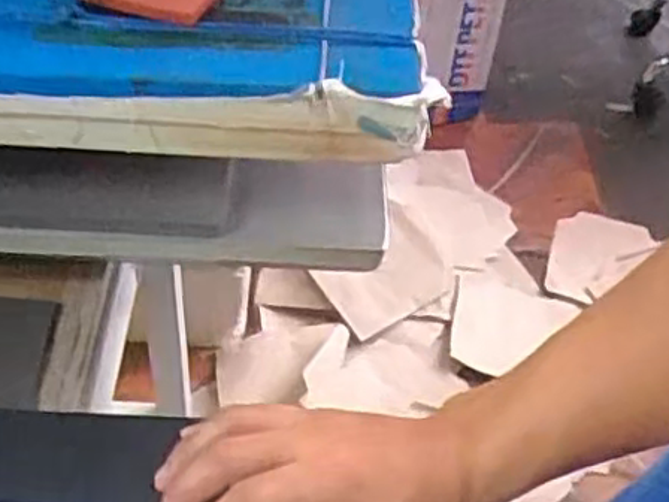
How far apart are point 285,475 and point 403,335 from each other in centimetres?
131.7

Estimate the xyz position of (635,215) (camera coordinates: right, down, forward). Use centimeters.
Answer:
(69.3, -8.2, 214.5)

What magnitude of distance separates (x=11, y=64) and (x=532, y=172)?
176.9cm

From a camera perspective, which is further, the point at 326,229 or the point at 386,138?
the point at 326,229

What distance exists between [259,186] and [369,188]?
0.234 feet

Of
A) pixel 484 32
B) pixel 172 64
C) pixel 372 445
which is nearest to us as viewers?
pixel 372 445

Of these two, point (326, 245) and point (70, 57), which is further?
point (326, 245)

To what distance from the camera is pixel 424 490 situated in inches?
16.28

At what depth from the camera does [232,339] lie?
1.669 metres

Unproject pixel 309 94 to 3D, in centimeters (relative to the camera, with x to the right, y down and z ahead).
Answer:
(-1.3, -8.4, 48.7)

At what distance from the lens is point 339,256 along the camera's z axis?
0.608 m

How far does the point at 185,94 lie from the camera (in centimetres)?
49.1

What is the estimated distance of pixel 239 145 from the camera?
516 mm

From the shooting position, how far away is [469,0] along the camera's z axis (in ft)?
6.487

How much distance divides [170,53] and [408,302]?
1323 millimetres

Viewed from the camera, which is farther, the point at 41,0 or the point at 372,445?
the point at 41,0

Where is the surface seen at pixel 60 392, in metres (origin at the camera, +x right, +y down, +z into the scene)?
(-0.188, 0.097, 0.616)

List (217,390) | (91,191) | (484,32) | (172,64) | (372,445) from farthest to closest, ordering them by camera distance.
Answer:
(484,32), (217,390), (91,191), (172,64), (372,445)

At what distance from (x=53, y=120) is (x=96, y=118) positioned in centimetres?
2.5

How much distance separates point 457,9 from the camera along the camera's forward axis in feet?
6.454

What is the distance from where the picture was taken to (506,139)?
7.458ft

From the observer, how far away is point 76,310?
65.2 centimetres

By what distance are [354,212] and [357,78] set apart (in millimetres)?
126
